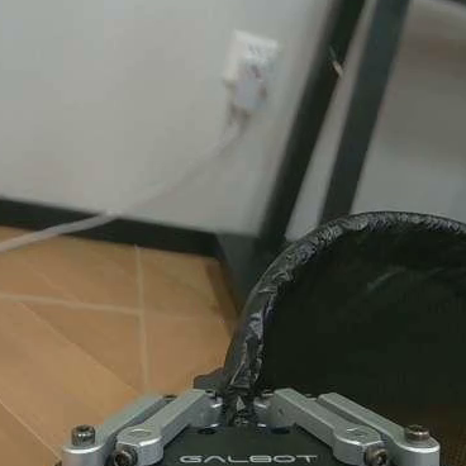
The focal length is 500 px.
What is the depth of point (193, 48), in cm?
85.6
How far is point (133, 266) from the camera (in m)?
0.949
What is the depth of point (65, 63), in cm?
83.8
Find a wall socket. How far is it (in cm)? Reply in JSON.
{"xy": [251, 50], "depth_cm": 86.4}
